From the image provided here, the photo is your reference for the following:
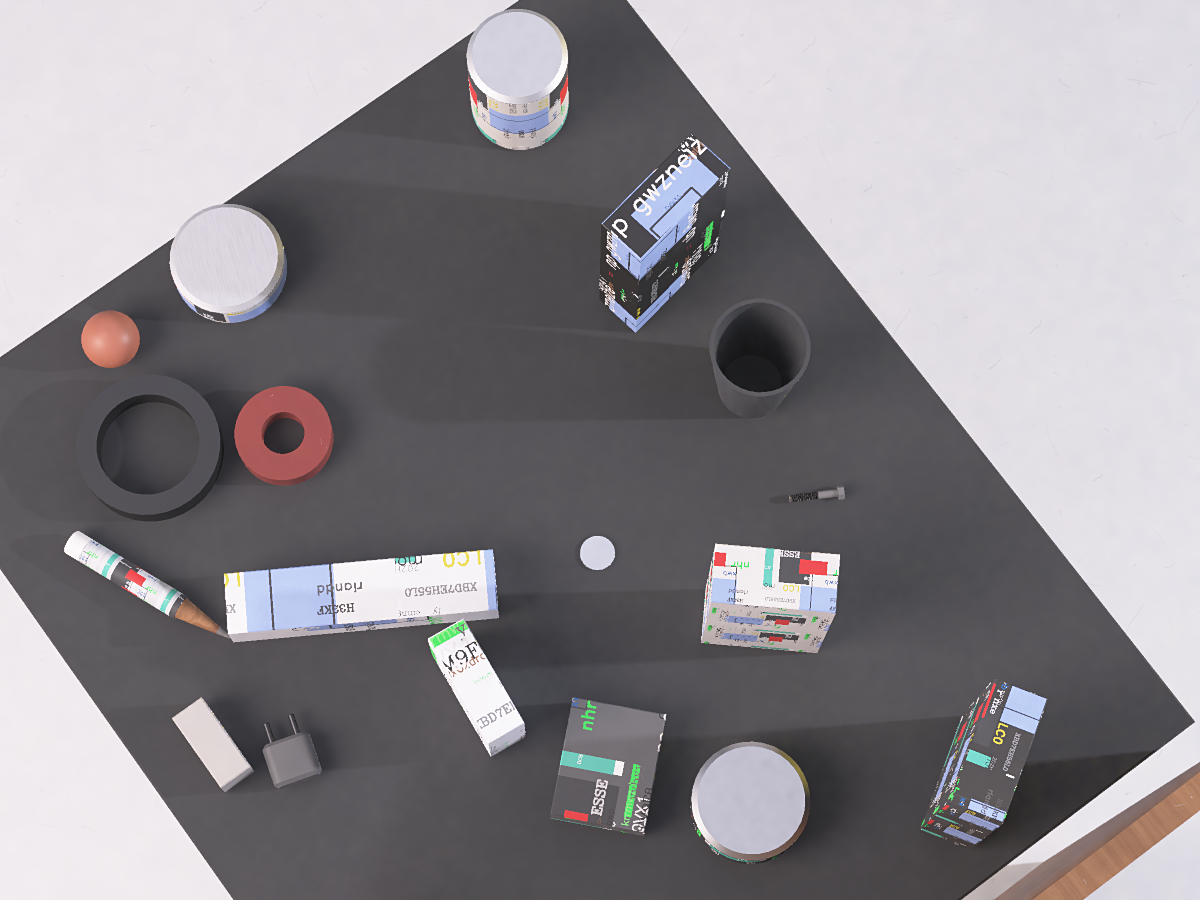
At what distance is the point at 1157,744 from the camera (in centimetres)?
218.5

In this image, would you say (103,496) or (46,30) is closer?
(103,496)

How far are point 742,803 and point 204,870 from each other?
41.61 inches

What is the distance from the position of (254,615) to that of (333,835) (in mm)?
169

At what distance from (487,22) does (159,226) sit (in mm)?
1089

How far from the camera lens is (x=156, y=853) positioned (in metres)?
3.054

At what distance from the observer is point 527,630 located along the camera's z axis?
2.201m

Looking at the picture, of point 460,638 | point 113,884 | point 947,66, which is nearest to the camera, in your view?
point 460,638

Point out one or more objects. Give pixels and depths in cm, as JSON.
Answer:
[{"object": "charger", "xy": [291, 757], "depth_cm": 216.0}]

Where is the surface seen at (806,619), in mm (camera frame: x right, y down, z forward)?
(143, 117, 2070)

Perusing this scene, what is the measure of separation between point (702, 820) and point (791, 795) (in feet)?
0.217

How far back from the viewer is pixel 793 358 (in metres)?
2.190

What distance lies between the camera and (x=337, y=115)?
10.623 ft

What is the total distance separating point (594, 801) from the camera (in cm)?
214.6

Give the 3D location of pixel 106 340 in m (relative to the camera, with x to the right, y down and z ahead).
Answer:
(-0.363, -0.081, 2.206)

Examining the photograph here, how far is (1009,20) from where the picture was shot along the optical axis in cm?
326.8

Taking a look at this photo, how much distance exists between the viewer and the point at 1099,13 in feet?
10.731

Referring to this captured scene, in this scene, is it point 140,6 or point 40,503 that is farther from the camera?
point 140,6
